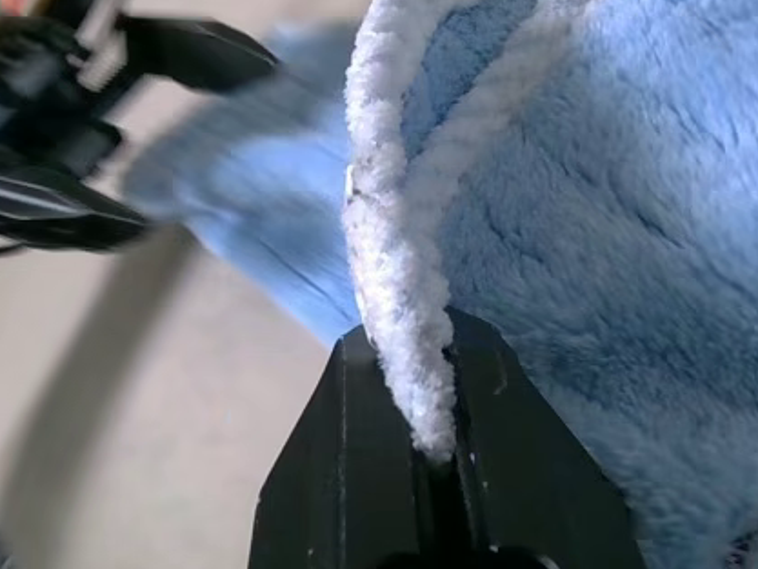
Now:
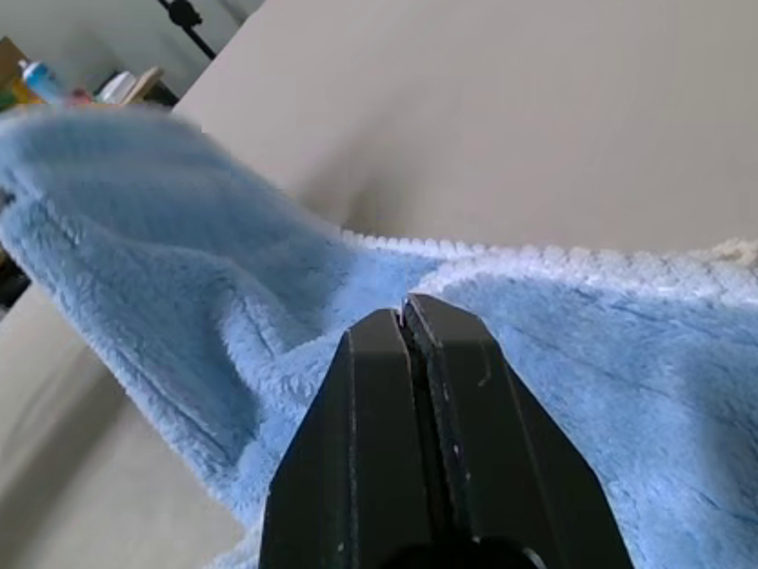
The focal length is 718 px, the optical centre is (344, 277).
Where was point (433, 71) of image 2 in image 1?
out of view
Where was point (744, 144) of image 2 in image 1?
out of view
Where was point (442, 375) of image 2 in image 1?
on the gripper
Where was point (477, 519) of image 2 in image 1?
on the gripper
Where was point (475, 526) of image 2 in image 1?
on the gripper
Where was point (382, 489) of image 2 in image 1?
on the gripper
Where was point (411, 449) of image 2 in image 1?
on the gripper
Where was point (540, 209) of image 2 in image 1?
out of view
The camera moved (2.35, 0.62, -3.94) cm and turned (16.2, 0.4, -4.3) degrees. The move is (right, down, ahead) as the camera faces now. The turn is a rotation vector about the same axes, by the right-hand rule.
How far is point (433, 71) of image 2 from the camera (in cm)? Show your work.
Same point in image 1: out of view, so can't triangulate
Depth by eye ≈ 34.8 cm
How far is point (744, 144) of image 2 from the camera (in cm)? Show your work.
Same point in image 1: out of view, so can't triangulate
Depth by eye ≈ 18.6 cm
